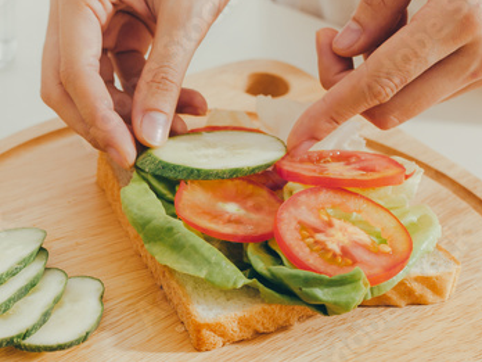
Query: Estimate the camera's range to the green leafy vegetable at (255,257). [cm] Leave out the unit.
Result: 51.0
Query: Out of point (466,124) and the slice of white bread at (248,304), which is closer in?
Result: slice of white bread at (248,304)
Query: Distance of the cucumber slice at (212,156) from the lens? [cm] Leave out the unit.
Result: 54.4
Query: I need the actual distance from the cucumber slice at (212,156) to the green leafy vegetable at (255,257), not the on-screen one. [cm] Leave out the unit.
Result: 5.6
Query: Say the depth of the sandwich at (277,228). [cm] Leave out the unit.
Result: 51.0
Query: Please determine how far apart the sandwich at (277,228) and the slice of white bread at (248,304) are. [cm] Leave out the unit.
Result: 3.2
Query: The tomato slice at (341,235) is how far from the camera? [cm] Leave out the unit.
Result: 51.2
